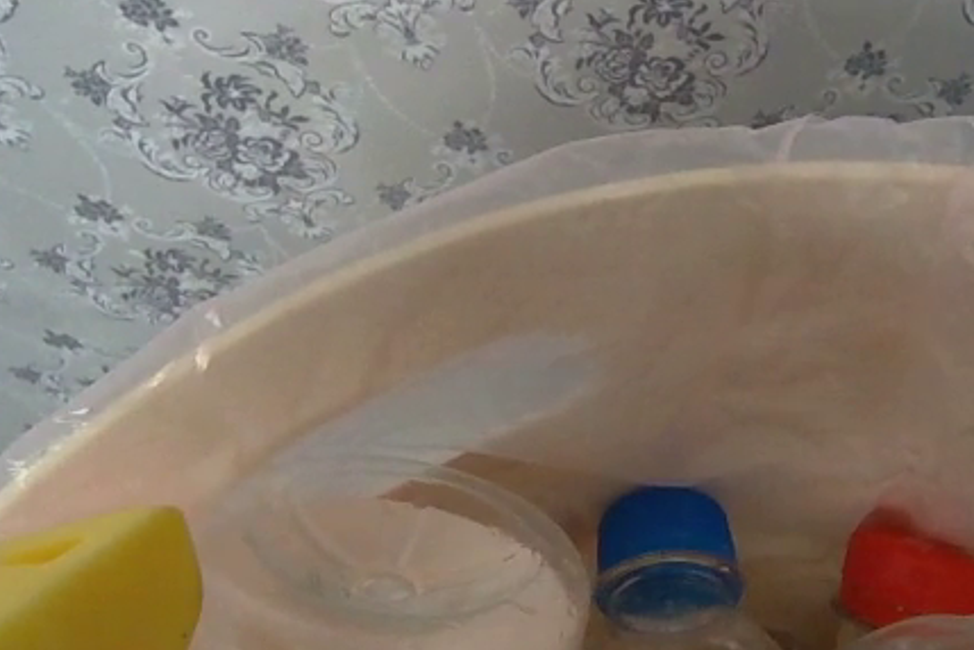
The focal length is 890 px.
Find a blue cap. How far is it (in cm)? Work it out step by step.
Pixel: (652, 521)
Edges: (599, 532), (728, 521)
Size in pixels = √((728 − 599)² + (532 − 521)²) = 129 px
True size ≈ 2.9 cm
Distance = focal length × true size ÷ size in pixels = 890 × 2.9 ÷ 129 = 20.0 cm
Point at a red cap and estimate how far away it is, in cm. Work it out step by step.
Pixel: (900, 573)
Edges: (903, 619), (928, 538)
Size in pixels = √((928 − 903)² + (619 − 538)²) = 85 px
True size ≈ 1.8 cm
Distance = focal length × true size ÷ size in pixels = 890 × 1.8 ÷ 85 = 18.8 cm
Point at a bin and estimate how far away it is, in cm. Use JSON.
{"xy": [970, 323], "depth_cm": 13.5}
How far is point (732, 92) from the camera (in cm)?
25.1
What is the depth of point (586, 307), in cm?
14.3
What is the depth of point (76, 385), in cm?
34.8
